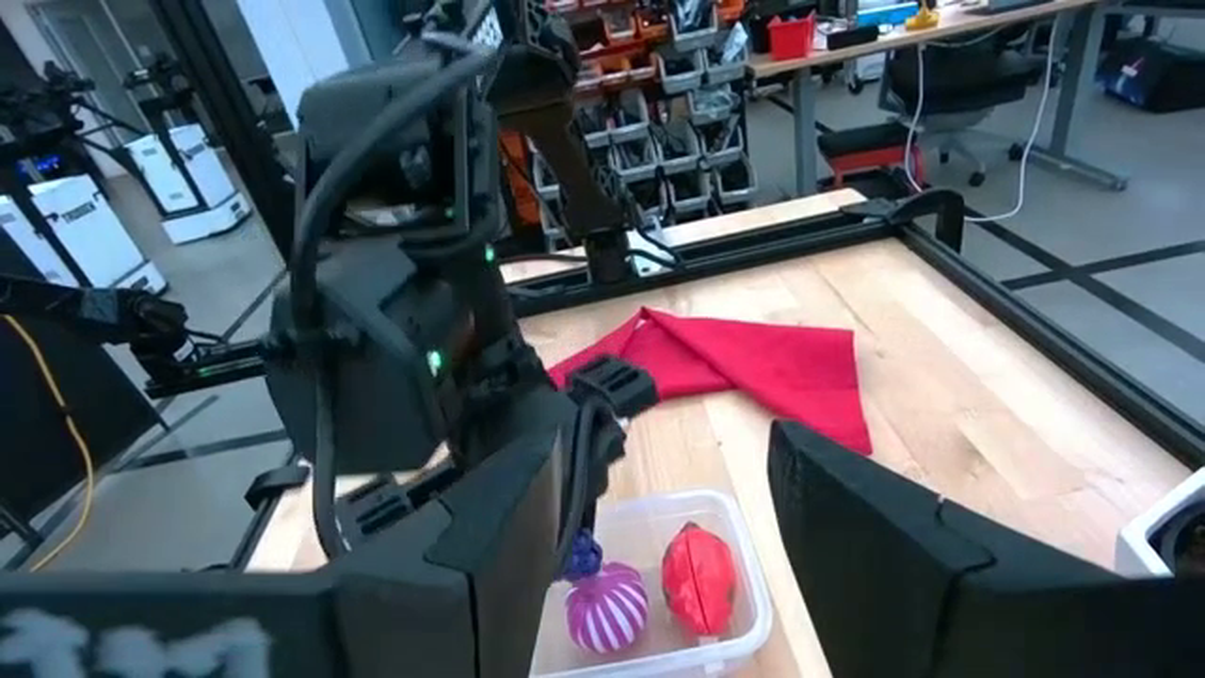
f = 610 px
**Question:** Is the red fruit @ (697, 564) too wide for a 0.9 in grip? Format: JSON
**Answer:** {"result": true}

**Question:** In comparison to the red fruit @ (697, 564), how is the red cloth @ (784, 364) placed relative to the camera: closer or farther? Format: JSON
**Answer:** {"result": "farther"}

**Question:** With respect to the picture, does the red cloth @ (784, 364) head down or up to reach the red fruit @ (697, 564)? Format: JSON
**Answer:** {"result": "down"}

